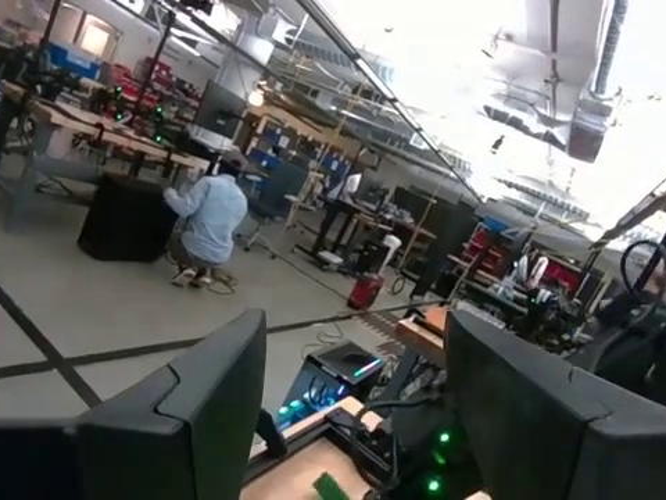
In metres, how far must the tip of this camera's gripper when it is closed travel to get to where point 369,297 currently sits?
4.672

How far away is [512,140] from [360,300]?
7.986 feet

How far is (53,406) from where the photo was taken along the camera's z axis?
1.645 meters

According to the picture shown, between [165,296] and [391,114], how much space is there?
11.470 feet

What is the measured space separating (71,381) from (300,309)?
2.333 metres

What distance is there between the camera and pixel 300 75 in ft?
17.169

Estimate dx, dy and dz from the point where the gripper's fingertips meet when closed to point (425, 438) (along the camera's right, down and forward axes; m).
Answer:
(0.083, 0.164, 0.331)

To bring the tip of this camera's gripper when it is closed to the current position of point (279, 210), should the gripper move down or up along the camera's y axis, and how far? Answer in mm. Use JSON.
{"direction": "up", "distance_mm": 465}

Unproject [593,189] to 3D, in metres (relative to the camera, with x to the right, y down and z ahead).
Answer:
(2.650, -0.616, 4.645)

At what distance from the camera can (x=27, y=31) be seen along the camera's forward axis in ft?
12.063

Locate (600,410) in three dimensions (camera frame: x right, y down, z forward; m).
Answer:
(0.037, 0.022, 0.062)

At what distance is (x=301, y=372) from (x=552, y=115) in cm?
408.3

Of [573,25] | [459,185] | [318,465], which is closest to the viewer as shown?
[318,465]

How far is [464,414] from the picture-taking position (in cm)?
9.7

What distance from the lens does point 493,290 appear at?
9.451ft

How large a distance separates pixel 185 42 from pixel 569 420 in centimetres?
541.4

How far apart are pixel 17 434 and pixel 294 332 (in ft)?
11.506

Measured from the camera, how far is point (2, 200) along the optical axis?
3273 mm

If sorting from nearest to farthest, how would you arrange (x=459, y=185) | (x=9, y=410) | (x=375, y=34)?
(x=9, y=410) → (x=375, y=34) → (x=459, y=185)

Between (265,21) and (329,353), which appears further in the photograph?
(265,21)

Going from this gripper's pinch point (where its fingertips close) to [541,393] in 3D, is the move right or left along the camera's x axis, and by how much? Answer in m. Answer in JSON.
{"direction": "right", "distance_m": 0.026}

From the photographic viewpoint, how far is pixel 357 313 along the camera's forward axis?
456.3cm

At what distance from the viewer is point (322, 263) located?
18.708 feet

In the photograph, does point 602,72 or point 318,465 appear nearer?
point 318,465

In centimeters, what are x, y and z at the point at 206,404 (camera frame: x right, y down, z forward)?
(-1.8, 2.2, 6.3)

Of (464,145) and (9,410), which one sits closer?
(9,410)

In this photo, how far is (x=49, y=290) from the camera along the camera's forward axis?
2405mm
